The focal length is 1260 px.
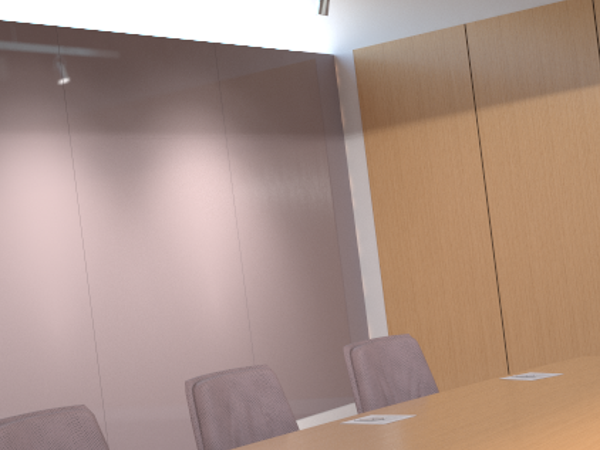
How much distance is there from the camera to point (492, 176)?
9838mm

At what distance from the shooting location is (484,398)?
187 inches

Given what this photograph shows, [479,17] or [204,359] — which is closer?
[204,359]

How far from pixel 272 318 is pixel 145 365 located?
4.64 ft

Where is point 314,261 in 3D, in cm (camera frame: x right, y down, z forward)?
(12, 30, 1013)

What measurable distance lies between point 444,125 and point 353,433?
607 cm

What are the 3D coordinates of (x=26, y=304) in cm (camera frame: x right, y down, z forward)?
(-165, 48, 772)

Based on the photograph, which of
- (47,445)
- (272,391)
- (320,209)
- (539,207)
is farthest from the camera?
(320,209)

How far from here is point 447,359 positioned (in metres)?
10.2

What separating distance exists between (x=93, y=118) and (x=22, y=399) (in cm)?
192

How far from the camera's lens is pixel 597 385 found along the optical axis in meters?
4.69

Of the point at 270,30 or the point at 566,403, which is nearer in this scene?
the point at 566,403

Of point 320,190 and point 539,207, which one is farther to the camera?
point 320,190

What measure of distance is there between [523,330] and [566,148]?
1.46 metres

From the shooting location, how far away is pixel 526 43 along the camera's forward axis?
31.5ft

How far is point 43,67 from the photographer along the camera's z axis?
8.06 m

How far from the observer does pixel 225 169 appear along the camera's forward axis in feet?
30.7

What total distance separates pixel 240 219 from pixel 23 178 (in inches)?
81.2

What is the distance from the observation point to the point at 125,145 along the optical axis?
8.57 metres

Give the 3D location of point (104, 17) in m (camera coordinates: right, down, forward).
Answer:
(-1.38, -1.47, 9.02)

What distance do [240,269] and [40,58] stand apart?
88.6 inches

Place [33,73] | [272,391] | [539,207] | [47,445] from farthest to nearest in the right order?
1. [539,207]
2. [33,73]
3. [272,391]
4. [47,445]

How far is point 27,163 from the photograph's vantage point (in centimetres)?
786
